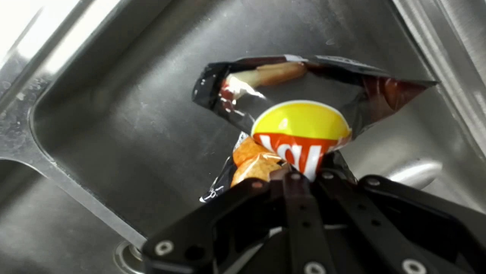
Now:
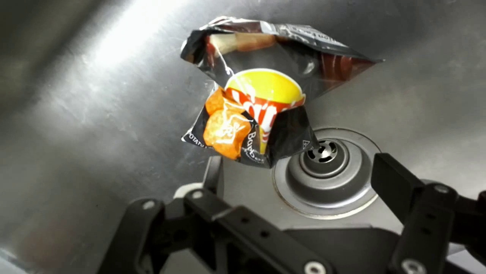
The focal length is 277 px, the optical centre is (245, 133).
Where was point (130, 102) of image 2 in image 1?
[167, 113]
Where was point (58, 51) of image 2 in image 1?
[124, 83]
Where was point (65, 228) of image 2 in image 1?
[130, 192]
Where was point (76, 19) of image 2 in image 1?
[137, 64]
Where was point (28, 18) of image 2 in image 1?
[111, 65]
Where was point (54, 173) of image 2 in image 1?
[120, 159]
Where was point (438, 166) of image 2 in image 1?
[369, 149]
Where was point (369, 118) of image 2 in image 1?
hidden
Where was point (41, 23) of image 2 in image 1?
[117, 67]
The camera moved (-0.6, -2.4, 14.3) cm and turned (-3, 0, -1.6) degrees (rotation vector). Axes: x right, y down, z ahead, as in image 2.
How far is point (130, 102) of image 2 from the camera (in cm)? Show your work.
Same point in image 1: (167, 113)
Lens distortion: small
With the camera's turn undone = (167, 113) rotated by (3, 0, 1.6) degrees = (167, 96)
Parallax in x = 167 - 130 = 37 px
Pixels from centre = 167 - 245 = -78 px
Depth = (focal length * move right - pixels from centre * move ahead) / parallax = (277 * (-0.6) - (-78) * 14.3) / 37 = (-166.2 - (-1115.4)) / 37 = 949.2 / 37 = 25.7 cm
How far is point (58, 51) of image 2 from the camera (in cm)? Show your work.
Same point in image 1: (124, 83)
Lens distortion: small
With the camera's turn undone = (124, 83) rotated by (3, 0, 1.6) degrees = (124, 64)
Parallax in x = 124 - 58 = 66 px
Pixels from centre = 124 - 245 = -121 px
Depth = (focal length * move right - pixels from centre * move ahead) / parallax = (277 * (-0.6) - (-121) * 14.3) / 66 = (-166.2 - (-1730.3)) / 66 = 1564.1 / 66 = 23.7 cm
